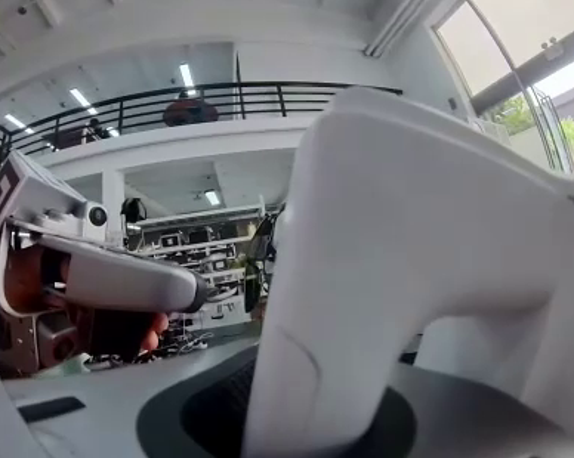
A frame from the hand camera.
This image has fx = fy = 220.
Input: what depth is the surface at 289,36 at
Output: Depth: 312.0 cm.
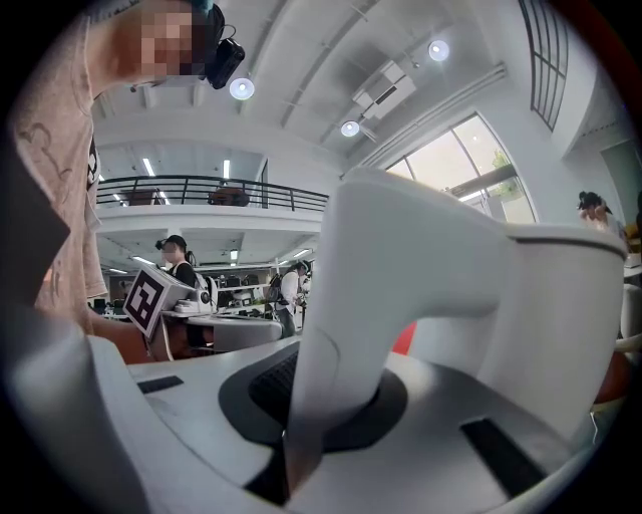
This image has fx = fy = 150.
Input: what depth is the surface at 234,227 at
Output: Depth: 257.6 cm.
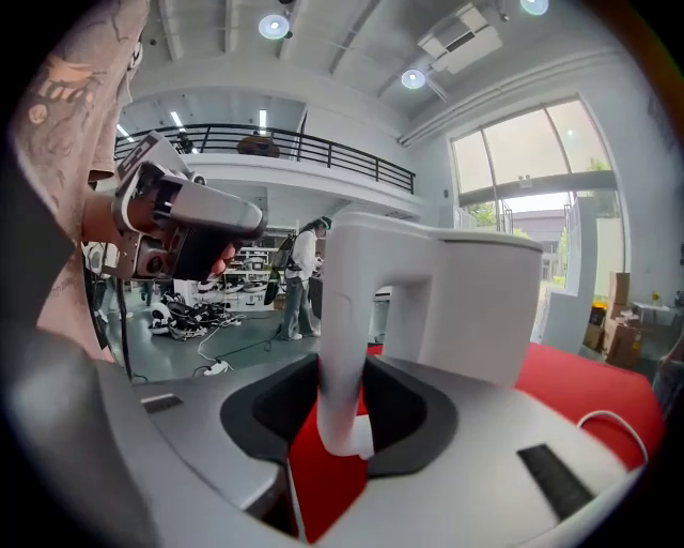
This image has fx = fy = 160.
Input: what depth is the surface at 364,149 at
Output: Depth: 308.8 cm.
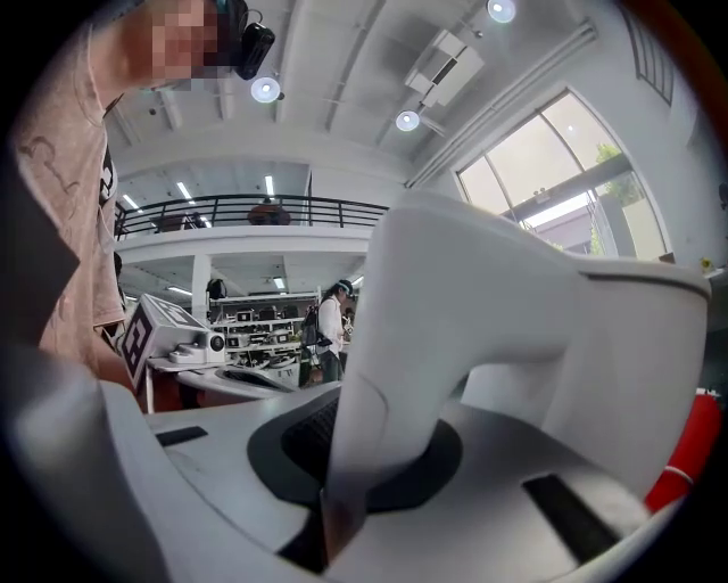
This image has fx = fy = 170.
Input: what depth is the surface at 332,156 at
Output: Depth: 336.7 cm.
